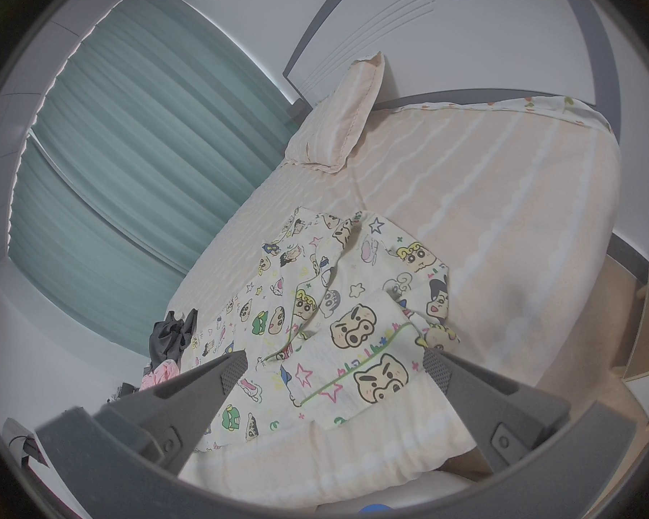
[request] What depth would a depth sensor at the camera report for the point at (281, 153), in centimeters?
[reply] 147.7
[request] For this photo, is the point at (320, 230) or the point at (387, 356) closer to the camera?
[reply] point at (387, 356)
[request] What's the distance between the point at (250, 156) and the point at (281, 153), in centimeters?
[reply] 26.7
